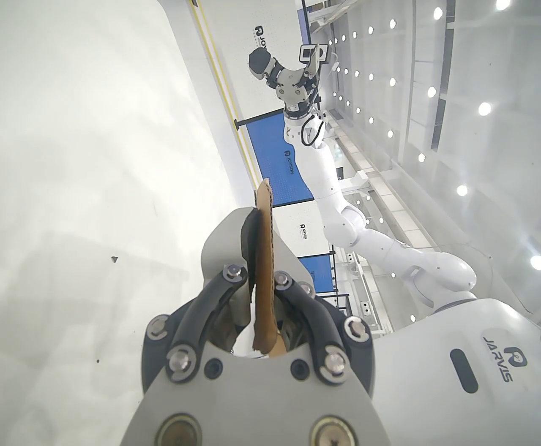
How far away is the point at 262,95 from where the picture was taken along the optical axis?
260.3 cm

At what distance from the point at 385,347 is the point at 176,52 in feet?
2.57

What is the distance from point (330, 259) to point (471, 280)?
403.3 centimetres

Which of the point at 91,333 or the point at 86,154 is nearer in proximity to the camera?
the point at 91,333

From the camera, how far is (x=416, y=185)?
5.06m

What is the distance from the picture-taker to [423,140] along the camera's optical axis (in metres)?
4.59

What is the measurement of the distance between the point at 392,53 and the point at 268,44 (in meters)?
4.46

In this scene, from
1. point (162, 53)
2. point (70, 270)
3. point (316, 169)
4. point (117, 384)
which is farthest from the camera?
point (316, 169)

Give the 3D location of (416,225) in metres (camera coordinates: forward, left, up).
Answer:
(5.046, -4.059, 0.038)

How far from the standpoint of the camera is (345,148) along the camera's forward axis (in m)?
7.04

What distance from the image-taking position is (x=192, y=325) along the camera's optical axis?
68 millimetres

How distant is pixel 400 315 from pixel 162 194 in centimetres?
599.3

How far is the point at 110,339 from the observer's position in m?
0.20

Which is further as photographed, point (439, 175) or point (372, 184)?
point (372, 184)

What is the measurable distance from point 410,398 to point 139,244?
51.5 centimetres

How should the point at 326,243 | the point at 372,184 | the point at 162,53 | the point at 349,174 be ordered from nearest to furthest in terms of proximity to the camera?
1. the point at 162,53
2. the point at 326,243
3. the point at 372,184
4. the point at 349,174

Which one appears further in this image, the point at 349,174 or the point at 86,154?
the point at 349,174

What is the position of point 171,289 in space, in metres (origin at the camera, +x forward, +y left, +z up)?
(0.312, 0.135, -0.097)

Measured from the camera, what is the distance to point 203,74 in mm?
2085

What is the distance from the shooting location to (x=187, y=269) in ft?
1.18

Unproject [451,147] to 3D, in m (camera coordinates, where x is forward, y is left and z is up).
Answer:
(3.932, -4.006, 1.643)

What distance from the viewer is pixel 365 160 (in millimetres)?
6603

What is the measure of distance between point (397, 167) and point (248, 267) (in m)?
7.02
